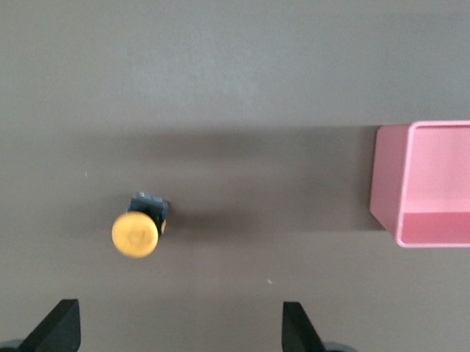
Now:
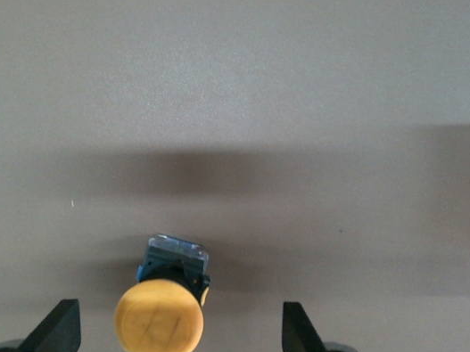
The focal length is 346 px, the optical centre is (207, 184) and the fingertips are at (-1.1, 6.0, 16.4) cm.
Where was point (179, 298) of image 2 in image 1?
[145, 221]
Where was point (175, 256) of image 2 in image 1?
[147, 204]
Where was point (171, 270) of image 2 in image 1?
[143, 211]
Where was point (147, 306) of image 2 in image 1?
[128, 225]
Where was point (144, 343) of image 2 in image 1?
[127, 244]
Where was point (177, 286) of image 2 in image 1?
[143, 216]
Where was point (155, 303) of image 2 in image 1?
[132, 224]
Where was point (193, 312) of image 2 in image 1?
[152, 228]
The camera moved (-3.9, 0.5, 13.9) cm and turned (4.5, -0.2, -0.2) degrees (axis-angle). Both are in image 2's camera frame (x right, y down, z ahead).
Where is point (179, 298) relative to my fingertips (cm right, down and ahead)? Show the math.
Match in image 1: (145, 221)
Lens distortion: small
Corrected for the turn = (145, 221) rotated by (-4.5, 0.2, 0.2) degrees = (145, 249)
Shift in y = 249 - 298 = -49 px
Pixels from centre = 249 - 184 = 65 px
Depth = (focal length * move down - pixels from centre * move ahead) / shift = (346 * 0.5 - 65 * 13.9) / (-49) = (173 - 903.5) / (-49) = -730.5 / (-49) = 14.9 cm
Right of the camera = (x - centre x) * depth / focal length = (179 - 207) * 14.9 / 346 = -1.2 cm
Down from the camera = (y - centre y) * depth / focal length = (298 - 184) * 14.9 / 346 = 4.9 cm
From the fingertips = (right, down, depth) - fingertips = (-1.2, 4.9, 14.9) - (-1.1, 6.0, 16.4) = (-0.1, -1.1, -1.5) cm
If I closed now, would that point be between the fingertips? maybe
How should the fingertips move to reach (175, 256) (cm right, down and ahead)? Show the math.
Match in image 1: (147, 204)
Lens distortion: small
Corrected for the turn = (147, 204) rotated by (-4.5, 0.2, 0.2) degrees = (148, 231)
Shift in x = 148 - 175 = -27 px
Pixels from centre = 148 - 207 = -59 px
Depth = (focal length * move right - pixels from centre * move ahead) / shift = (346 * (-3.9) - (-59) * 13.9) / (-27) = (-1349.4 - (-820.1)) / (-27) = -529.3 / (-27) = 19.6 cm
Right of the camera = (x - centre x) * depth / focal length = (175 - 207) * 19.6 / 346 = -1.8 cm
Down from the camera = (y - centre y) * depth / focal length = (256 - 184) * 19.6 / 346 = 4.1 cm
From the fingertips = (right, down, depth) - fingertips = (-1.8, 4.1, 19.6) - (-1.1, 6.0, 16.4) = (-0.7, -1.9, 3.2) cm
If I closed now, would that point be between the fingertips? no
